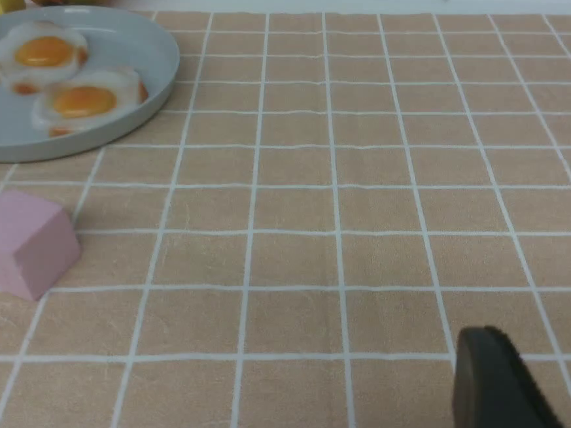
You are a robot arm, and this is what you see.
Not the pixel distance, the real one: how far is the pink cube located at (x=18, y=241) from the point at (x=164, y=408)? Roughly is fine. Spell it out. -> ten centimetres
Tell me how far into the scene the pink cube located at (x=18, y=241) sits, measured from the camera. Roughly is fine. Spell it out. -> twenty-seven centimetres
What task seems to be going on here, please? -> Possibly tabletop object handling
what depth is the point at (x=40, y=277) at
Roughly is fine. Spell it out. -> twenty-eight centimetres
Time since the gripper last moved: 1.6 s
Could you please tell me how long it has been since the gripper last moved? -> 1.6 seconds
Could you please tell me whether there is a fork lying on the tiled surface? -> No, there is no fork in view on the tiled surface.
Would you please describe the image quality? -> Slightly soft, with fairly even lighting
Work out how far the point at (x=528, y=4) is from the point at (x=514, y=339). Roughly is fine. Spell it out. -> thirty-eight centimetres
